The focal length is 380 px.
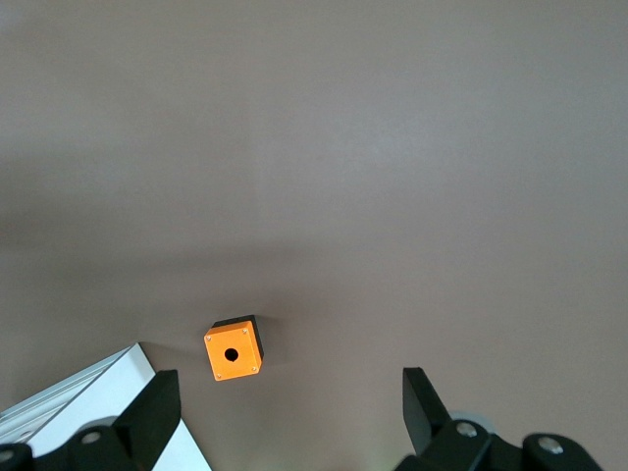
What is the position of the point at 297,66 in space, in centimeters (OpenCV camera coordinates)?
(-2.9, -27.0, 59.7)

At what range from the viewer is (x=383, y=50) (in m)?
0.591

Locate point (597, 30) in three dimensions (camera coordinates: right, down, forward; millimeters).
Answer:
(433, -318, 582)

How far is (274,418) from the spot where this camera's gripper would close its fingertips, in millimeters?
586

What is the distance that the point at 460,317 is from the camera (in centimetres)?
64.9

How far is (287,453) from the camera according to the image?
2.265 ft

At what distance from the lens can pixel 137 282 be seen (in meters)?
0.649

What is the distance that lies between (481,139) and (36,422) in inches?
29.70

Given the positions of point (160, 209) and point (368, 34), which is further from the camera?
point (160, 209)

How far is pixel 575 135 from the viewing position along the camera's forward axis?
0.604 meters

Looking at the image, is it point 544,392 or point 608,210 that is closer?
point 608,210

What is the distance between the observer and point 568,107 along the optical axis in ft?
1.963

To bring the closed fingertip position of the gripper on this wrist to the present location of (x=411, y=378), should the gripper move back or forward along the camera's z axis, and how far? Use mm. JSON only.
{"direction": "back", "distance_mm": 24}

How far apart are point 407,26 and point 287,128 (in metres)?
0.244

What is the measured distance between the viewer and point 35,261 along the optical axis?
64.6 centimetres

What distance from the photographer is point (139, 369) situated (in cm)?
62.6

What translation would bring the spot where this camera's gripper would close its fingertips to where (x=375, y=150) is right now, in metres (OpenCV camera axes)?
(0.106, -0.199, 0.450)

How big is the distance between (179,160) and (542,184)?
0.595 meters

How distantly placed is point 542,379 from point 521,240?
252mm

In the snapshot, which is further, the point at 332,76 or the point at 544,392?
the point at 544,392

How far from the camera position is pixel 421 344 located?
65.7cm

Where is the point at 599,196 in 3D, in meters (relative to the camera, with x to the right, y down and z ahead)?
(0.464, -0.066, 0.617)

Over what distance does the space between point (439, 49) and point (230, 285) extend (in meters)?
0.509

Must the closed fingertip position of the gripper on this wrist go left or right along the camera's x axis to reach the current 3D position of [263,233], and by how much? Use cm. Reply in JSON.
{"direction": "left", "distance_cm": 7.7}

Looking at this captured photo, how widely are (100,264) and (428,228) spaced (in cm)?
55.9
